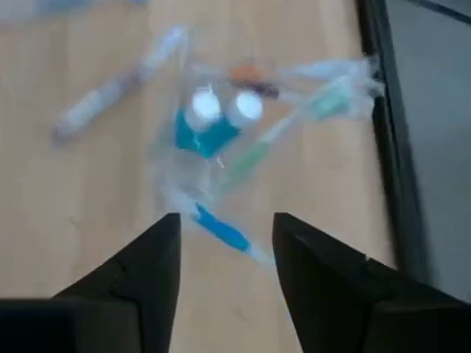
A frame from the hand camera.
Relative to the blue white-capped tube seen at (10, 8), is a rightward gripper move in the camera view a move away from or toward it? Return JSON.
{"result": "away from"}
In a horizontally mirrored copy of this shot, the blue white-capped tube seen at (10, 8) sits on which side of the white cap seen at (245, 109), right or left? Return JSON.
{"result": "right"}
